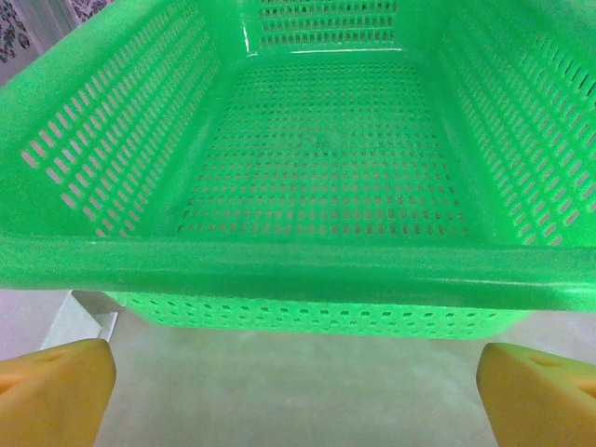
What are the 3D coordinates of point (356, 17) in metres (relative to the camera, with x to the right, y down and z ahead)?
(0.062, -0.203, 0.352)

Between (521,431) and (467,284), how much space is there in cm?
3.4

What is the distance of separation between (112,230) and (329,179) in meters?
0.133

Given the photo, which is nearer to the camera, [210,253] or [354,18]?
[210,253]

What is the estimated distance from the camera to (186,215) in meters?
0.229

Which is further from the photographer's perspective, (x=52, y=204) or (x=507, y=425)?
(x=52, y=204)

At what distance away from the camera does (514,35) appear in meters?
0.212

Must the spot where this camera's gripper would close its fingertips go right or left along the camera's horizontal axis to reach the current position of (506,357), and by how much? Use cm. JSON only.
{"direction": "right", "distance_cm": 4.8}

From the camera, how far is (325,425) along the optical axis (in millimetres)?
146

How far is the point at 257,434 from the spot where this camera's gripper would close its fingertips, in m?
0.073

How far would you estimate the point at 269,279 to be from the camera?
8.5cm

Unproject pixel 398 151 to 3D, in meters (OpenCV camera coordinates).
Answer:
(0.074, -0.053, 0.255)

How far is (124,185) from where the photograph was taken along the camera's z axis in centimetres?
20.6

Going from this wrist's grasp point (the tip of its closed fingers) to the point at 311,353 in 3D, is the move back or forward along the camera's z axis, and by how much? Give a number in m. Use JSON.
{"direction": "forward", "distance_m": 0.073}

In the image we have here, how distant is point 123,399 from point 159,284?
4.00 inches

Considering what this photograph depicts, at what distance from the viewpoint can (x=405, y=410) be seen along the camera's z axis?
5.80 inches

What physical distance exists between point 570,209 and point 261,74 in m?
0.289

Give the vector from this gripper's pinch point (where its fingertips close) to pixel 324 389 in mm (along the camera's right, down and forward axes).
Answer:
(13, 35, 62)

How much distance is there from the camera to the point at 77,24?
16.37 inches

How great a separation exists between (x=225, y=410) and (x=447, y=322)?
9.7 cm

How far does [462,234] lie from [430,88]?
16.4cm

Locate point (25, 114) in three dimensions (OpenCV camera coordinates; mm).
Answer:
(-112, -47, 153)

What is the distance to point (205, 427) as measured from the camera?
0.149m

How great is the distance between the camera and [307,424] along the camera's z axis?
14.7 cm

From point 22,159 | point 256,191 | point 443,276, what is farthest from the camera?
point 256,191

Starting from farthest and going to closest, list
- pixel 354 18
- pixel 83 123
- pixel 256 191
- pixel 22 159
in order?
1. pixel 354 18
2. pixel 256 191
3. pixel 83 123
4. pixel 22 159

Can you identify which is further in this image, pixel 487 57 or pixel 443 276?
pixel 487 57
